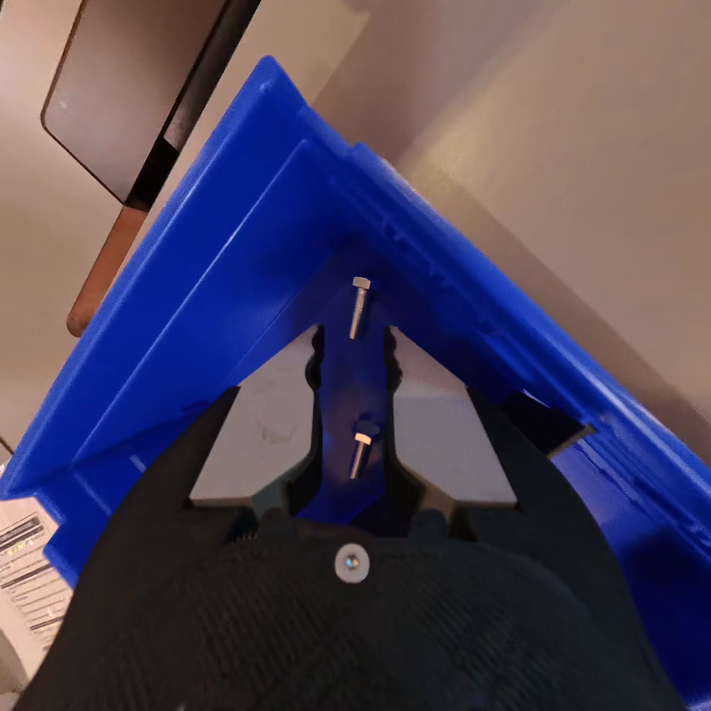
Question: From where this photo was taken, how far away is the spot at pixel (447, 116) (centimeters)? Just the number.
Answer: 16.0

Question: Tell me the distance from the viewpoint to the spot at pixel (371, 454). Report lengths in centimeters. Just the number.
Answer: 19.8

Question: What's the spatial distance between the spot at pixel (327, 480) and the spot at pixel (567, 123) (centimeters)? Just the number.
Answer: 24.6

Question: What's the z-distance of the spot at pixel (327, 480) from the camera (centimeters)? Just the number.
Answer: 20.9

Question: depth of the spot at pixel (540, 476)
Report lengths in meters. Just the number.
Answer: 0.068

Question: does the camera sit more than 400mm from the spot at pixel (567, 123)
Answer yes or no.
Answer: No

